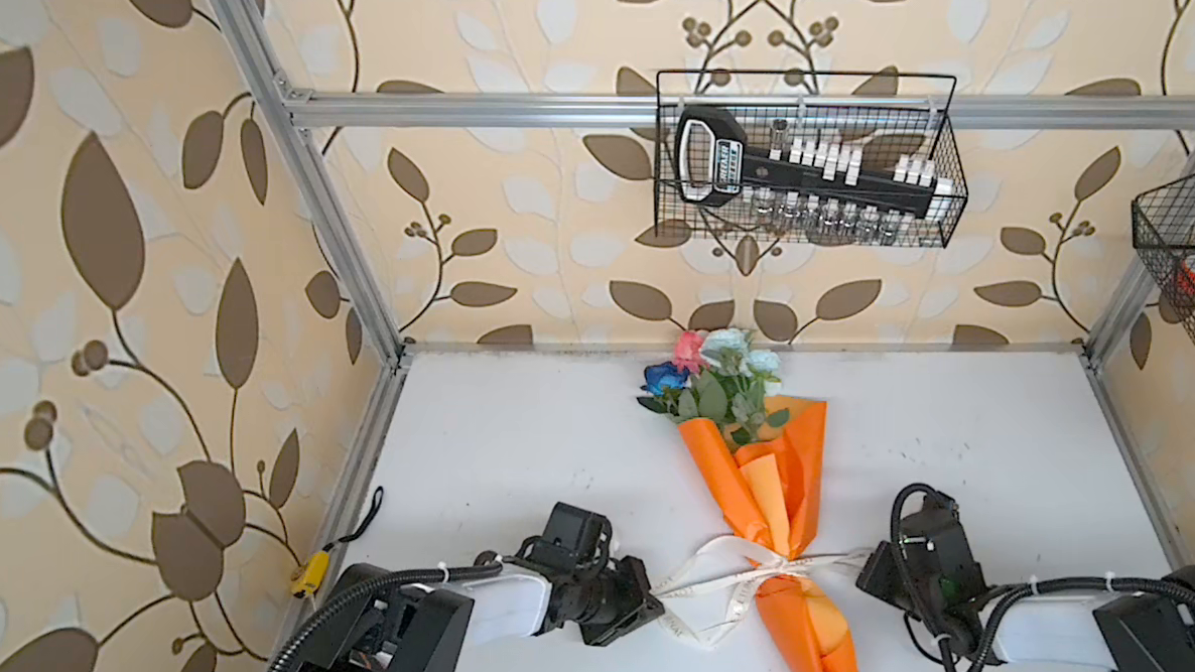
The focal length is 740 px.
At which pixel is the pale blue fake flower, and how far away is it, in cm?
(740, 375), 116.1 cm
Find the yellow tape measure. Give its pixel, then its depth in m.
(314, 573), 0.982 m
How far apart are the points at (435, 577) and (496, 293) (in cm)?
73.0
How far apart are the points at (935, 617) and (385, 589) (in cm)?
51.9
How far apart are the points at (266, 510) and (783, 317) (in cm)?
79.8
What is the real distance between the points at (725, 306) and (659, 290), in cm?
11.2
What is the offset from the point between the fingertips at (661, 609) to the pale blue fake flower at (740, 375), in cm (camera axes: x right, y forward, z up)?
11.2, 22.3, 31.0
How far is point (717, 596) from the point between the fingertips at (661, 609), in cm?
7.3
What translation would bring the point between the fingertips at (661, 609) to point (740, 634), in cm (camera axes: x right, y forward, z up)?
9.9, -1.3, -2.8
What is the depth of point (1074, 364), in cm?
121.4
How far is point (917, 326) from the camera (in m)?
1.233
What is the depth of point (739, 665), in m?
0.916
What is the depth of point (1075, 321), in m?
1.231
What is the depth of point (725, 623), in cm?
93.0
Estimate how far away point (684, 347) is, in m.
1.171
